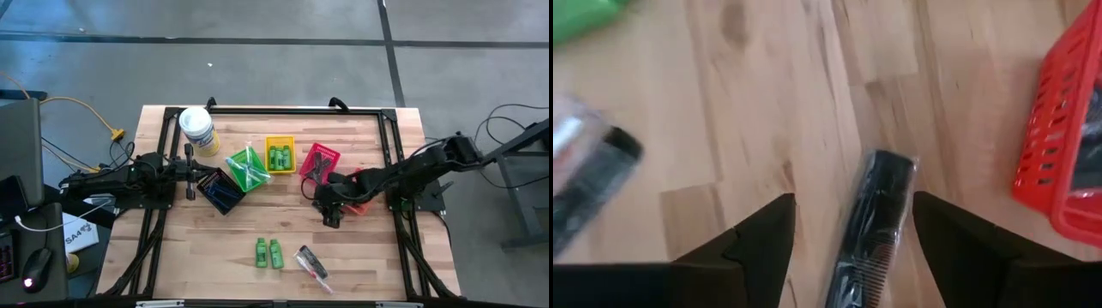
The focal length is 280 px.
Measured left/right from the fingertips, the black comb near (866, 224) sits 0.01m to the right.
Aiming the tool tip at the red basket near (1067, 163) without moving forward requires 0.08m to the right and 0.01m up.
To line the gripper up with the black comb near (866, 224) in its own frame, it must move 0.04m down.
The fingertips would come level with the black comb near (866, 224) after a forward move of 0.04m.
